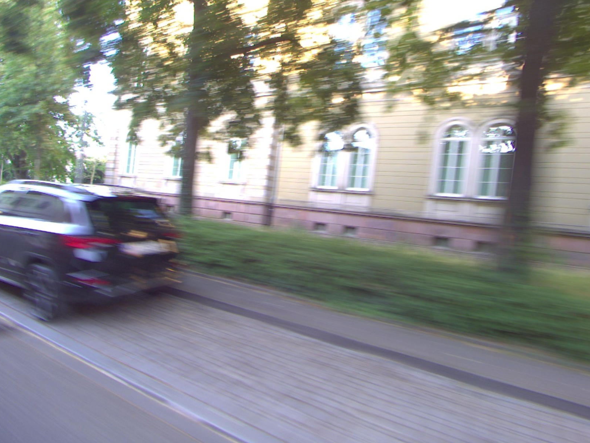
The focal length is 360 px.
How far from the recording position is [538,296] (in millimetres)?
4302

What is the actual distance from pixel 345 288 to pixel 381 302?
0.59 m

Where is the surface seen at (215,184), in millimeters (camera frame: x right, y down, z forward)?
(-5055, -2287, 23287)

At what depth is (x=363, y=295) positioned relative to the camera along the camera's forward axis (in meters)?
5.57

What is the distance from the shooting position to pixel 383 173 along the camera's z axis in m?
18.3

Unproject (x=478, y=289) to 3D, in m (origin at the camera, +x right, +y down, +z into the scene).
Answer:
(2.35, 0.84, 4.63)

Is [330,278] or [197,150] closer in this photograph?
[330,278]

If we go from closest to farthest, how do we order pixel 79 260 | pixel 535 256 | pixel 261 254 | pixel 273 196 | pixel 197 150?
pixel 79 260 < pixel 535 256 < pixel 261 254 < pixel 197 150 < pixel 273 196

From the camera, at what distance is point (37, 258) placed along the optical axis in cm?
453

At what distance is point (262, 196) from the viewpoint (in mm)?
21187

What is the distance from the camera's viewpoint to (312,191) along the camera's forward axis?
2021cm

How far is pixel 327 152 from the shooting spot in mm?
12193

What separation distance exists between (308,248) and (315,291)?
109 cm

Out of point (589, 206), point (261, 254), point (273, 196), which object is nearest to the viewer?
point (261, 254)

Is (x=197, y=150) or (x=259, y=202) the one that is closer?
(x=197, y=150)

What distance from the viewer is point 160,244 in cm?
481

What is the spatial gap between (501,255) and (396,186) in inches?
513

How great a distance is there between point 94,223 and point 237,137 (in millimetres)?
7022

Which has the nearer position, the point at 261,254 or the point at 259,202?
the point at 261,254

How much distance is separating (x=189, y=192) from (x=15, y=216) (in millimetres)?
4287

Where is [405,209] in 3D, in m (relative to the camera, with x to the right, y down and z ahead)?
(5.39, -0.56, 17.68)

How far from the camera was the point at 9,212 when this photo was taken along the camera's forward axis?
496 centimetres

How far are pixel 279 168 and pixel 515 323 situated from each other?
59.5ft
